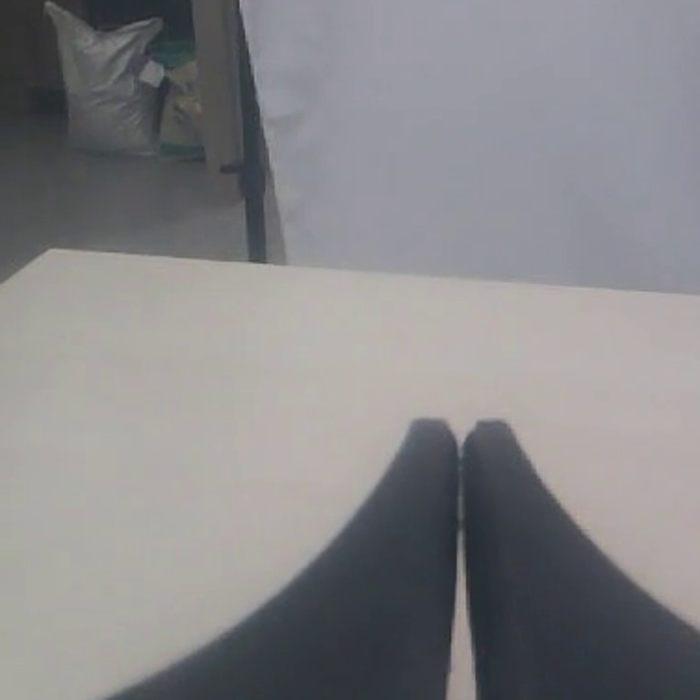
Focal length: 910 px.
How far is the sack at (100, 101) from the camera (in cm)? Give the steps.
Actual size: about 38.8 cm
Opposite edges: (99, 151), (103, 32)
Apparent size = sqrt((103 - 99)^2 + (151 - 32)^2) = 119 px
Distance = focal length * actual size / apparent size = 910 * 38.8 / 119 = 296.7 cm
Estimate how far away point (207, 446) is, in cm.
48.3
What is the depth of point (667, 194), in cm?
86.0
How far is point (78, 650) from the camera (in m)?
0.36
